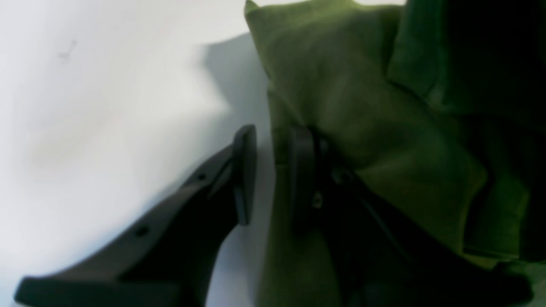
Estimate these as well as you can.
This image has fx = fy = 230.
Operator: How far does the point at [191, 198] lie from the point of view of this shot?
Robot: 7.0 cm
Operator: How far apart, point to point, are the point at [125, 58] and the point at [191, 198]?
Robot: 8.1 cm
Operator: Which one is farther, camera-wise: the point at [233, 51] or the point at [299, 246]?
Robot: The point at [233, 51]
Operator: For this image, is the point at [204, 50] less than 15 cm away from the camera? Write 1 for yes and 0 for no.
Robot: 1
Operator: What's the distance from my viewpoint to the point at [125, 58]?
Robot: 10.6 cm
Operator: How far does the camera sit from the point at [280, 125]?
Robot: 10.0 cm
Operator: Give me the direct distance from the point at [280, 125] to the point at [299, 246].
Robot: 5.0 cm
Operator: how far away is the point at [190, 133] from the camera in this shot
Robot: 10.8 cm
